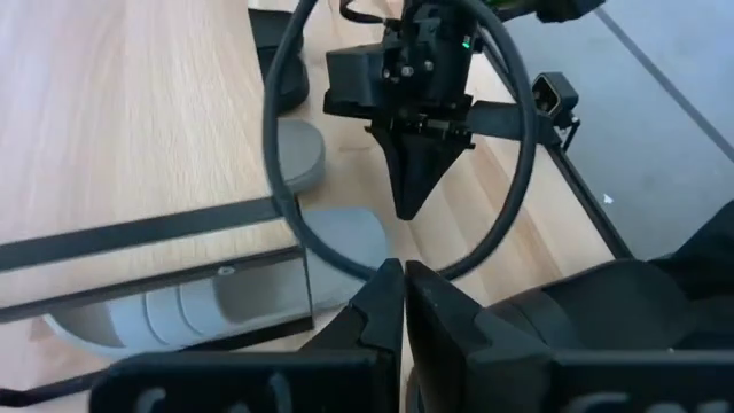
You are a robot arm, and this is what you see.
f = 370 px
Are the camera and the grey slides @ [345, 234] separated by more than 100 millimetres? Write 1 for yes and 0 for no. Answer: 1
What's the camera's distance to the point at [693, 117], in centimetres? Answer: 184.9
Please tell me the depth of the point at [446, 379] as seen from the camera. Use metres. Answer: 0.067
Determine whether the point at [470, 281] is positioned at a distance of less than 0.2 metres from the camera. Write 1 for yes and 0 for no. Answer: 0
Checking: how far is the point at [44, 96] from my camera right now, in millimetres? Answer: 200
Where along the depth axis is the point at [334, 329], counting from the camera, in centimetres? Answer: 6.5
